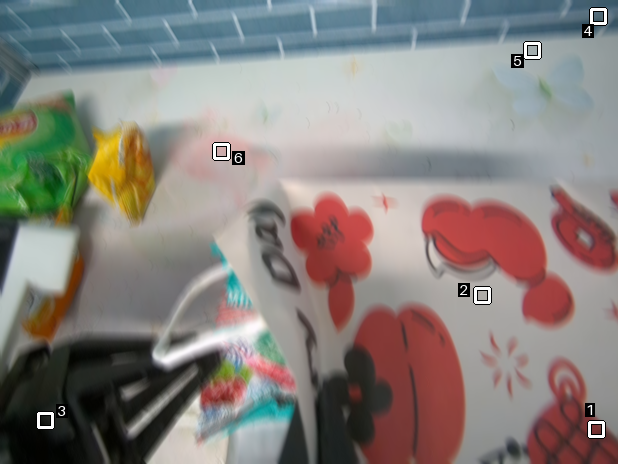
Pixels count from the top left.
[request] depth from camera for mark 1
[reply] approximately 4 in
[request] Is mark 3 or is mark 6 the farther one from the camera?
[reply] mark 6
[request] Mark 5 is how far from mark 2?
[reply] approximately 16 in
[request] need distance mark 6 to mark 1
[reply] approximately 16 in
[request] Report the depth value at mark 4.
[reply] approximately 14 in
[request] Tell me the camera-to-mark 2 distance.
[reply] approximately 5 in
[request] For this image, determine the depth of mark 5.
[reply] approximately 14 in
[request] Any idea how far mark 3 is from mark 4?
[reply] approximately 26 in
